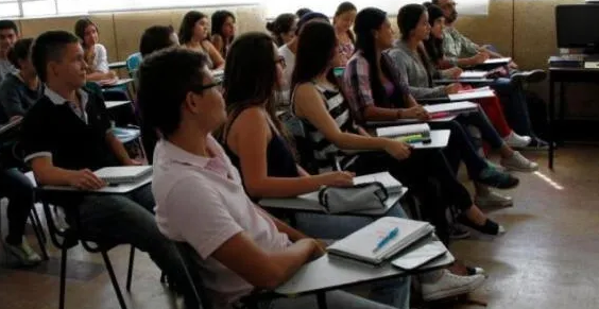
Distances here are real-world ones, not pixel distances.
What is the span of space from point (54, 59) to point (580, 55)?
391cm

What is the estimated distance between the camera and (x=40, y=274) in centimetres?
346

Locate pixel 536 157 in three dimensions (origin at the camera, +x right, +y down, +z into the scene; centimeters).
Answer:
(174, 2, 511)

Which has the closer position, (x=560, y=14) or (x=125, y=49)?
(x=560, y=14)

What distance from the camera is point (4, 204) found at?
463cm

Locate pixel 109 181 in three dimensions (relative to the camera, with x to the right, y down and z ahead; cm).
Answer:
(-67, 9, 245)

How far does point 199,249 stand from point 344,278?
0.34 meters

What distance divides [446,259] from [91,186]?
1.28 metres

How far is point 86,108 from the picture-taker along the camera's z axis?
2928 mm

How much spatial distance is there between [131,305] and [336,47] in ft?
4.71

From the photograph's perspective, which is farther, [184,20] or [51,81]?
[184,20]

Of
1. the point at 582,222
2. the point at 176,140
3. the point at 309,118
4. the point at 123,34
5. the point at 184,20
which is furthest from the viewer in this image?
the point at 123,34

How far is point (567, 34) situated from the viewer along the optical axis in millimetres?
5250

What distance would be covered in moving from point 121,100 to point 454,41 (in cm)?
266

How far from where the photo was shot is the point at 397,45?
13.9 ft

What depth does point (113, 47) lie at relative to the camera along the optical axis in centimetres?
755

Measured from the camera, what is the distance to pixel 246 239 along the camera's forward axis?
5.10 ft

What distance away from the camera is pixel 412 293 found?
9.47 ft

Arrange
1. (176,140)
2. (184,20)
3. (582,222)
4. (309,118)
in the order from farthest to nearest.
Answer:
(184,20)
(582,222)
(309,118)
(176,140)

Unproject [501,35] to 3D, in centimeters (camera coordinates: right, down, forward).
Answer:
(173, -102, 595)

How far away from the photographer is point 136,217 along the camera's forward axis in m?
2.53

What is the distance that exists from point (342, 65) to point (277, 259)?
318 centimetres
